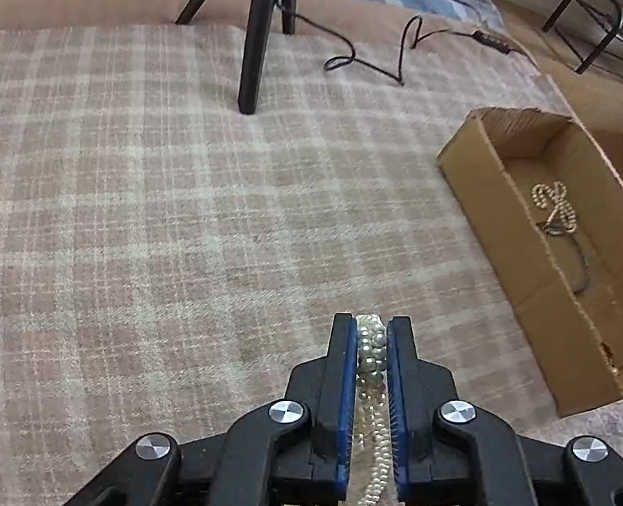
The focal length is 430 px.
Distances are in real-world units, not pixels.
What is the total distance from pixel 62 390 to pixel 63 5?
1.201 ft

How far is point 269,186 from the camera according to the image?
0.991 ft

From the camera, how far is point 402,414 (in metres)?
0.08

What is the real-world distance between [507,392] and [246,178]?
0.789 ft

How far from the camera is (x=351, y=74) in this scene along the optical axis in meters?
0.40

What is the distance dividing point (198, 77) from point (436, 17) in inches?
15.22

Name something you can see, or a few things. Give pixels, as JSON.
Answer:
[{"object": "twisted white pearl necklace", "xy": [378, 470]}]

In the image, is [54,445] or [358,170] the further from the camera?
[358,170]

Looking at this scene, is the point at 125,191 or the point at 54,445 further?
the point at 125,191

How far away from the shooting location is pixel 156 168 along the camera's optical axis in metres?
0.28

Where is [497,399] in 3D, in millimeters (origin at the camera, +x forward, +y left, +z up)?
(267, -126, -104)

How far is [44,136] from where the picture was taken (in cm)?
26.2

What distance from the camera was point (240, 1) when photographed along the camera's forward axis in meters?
0.41

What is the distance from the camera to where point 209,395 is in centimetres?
22.2

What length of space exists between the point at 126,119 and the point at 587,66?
1.92 m

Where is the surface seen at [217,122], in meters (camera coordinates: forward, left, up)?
(0.318, 0.075, 0.099)

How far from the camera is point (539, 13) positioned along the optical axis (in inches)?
69.40

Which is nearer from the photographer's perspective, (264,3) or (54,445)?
(54,445)
